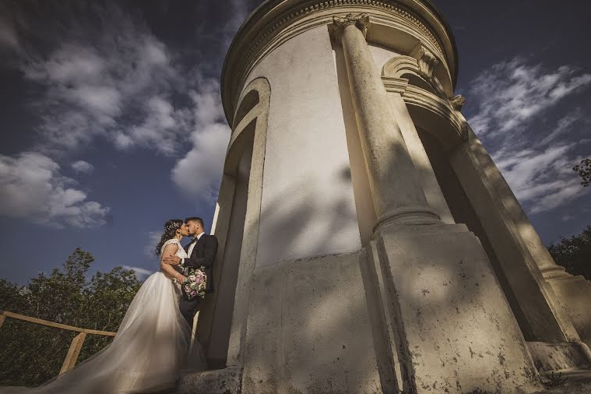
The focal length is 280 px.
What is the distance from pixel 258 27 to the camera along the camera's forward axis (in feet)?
20.4

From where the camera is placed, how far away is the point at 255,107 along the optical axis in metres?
5.18

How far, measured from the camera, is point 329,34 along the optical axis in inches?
191

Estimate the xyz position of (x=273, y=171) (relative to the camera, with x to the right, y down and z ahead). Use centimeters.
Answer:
(-28, -36, 387)

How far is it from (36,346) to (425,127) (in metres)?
22.6

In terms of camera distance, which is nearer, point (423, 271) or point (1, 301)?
point (423, 271)

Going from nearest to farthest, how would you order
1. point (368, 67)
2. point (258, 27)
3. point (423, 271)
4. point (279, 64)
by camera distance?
point (423, 271), point (368, 67), point (279, 64), point (258, 27)

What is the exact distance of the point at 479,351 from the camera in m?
1.79

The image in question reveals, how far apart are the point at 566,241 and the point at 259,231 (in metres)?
39.2

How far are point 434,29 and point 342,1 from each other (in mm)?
2489

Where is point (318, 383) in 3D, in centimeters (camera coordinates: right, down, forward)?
(19, 150, 225)

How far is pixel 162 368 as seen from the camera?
3402mm

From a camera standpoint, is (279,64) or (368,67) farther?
(279,64)

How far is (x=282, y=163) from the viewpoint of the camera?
382cm

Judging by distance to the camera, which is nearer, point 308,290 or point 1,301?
point 308,290

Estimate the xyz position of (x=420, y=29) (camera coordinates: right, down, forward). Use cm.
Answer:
(289, -386, 608)

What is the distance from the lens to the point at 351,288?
2519mm

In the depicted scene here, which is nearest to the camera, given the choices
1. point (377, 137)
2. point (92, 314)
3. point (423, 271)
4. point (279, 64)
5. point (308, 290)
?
point (423, 271)

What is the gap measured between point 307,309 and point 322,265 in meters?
0.43

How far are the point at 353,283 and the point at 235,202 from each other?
4380 mm

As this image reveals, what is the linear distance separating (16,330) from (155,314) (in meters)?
20.8

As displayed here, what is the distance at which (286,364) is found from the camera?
7.92 feet

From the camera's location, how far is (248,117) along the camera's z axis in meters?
5.32
